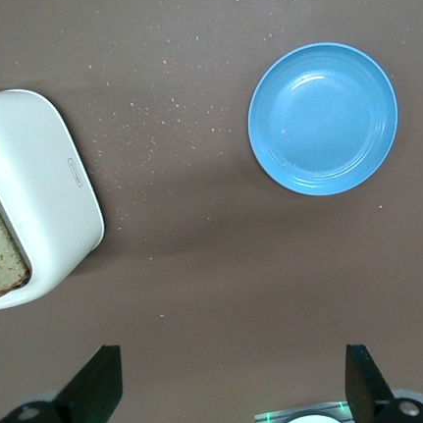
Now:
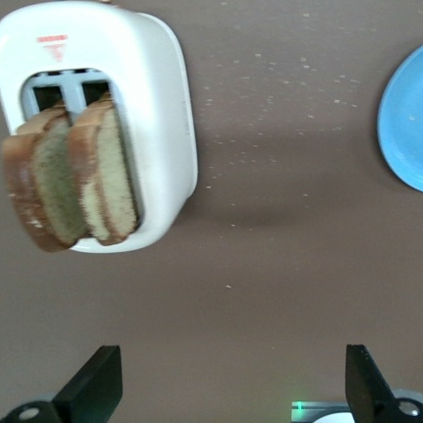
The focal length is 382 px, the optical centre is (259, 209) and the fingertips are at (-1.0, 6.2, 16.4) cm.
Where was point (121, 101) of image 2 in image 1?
out of view
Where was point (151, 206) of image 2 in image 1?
[35, 258]
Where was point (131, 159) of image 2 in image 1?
[7, 221]
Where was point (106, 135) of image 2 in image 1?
out of view
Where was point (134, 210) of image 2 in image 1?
[22, 264]
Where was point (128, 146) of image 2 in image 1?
[1, 211]
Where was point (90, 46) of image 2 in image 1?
out of view
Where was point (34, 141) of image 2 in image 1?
out of view
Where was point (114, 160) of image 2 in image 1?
out of view
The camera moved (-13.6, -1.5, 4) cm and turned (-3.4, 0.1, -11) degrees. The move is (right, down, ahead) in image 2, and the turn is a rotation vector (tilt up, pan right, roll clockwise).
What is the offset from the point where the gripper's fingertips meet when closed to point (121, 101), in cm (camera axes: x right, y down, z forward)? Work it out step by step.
Same point in image 1: out of view, so can't triangulate
Estimated depth: about 31.6 cm
Right of the camera = (x - centre x) * depth / focal length = (121 - 259) * 31.6 / 382 = -11.4 cm
Down from the camera = (y - centre y) * depth / focal length = (101 - 209) * 31.6 / 382 = -8.9 cm
From the fingertips = (right, down, depth) - fingertips = (-11.4, -8.9, 31.6) - (-1.0, 6.2, 16.4) = (-10.4, -15.1, 15.2) cm
Between the fingers? no
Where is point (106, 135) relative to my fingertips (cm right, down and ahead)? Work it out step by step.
Same point in image 1: out of view, so can't triangulate
Estimated depth: about 29.4 cm
Right of the camera = (x - centre x) * depth / focal length = (106 - 259) * 29.4 / 382 = -11.8 cm
Down from the camera = (y - centre y) * depth / focal length = (135 - 209) * 29.4 / 382 = -5.7 cm
From the fingertips = (right, down, depth) - fingertips = (-11.8, -5.7, 29.4) - (-1.0, 6.2, 16.4) = (-10.8, -11.9, 13.0) cm
Between the fingers? no
